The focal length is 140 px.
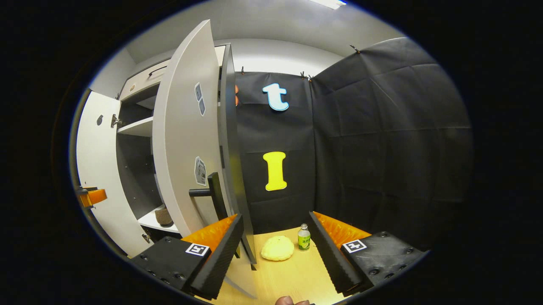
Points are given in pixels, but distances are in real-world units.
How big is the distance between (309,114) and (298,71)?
0.560 meters

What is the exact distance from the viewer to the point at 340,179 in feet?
2.876

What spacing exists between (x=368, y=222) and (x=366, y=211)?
0.094 meters

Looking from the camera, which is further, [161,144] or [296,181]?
[296,181]

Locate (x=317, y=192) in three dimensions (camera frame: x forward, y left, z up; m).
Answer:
(1.098, -0.392, -0.366)

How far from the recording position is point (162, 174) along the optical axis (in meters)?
0.094

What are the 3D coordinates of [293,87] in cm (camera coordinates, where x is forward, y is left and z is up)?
(107.8, -18.9, 70.7)

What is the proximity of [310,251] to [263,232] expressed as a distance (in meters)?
0.555

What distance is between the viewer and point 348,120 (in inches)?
30.06

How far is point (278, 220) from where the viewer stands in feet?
3.413

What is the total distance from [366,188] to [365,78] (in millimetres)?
758

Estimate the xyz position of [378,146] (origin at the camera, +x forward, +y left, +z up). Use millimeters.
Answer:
(571, -573, 56)

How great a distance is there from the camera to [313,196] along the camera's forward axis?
3.670ft

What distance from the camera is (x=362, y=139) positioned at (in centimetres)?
67.5

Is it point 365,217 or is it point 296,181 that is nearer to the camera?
point 365,217

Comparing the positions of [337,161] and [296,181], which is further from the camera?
[296,181]

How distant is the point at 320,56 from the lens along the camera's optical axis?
118.7 centimetres

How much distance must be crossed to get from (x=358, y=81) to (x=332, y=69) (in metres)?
0.302

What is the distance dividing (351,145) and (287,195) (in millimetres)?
652

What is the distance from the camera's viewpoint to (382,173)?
0.552m

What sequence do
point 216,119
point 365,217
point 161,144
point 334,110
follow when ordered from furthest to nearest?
point 334,110
point 365,217
point 216,119
point 161,144

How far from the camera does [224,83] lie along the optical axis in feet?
1.087

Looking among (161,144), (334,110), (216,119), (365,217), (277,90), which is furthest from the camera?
(277,90)
